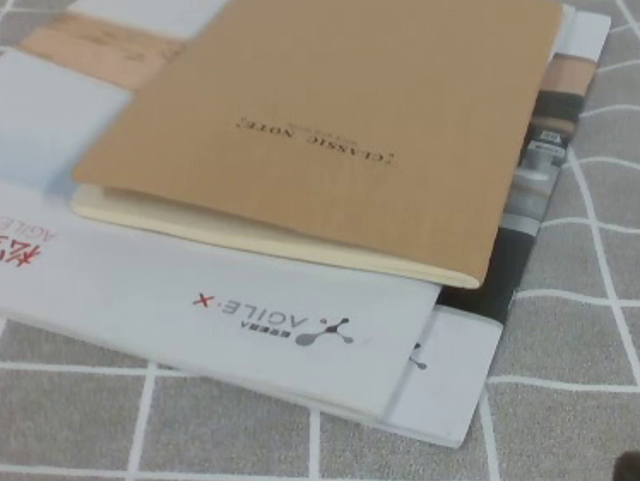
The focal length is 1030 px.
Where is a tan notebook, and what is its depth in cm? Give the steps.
Position in the image: (324, 117)
Edges: (177, 57), (519, 145)
Size in the image = sqrt((519 - 177)**2 + (145 - 57)**2) = 353 px
Real size ~ 14.1 cm
Distance from the camera = focal length * real size / size in the image = 1030 * 14.1 / 353 = 41.1 cm
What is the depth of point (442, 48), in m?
0.43
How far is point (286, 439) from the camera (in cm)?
28.4
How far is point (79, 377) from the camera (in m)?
0.30
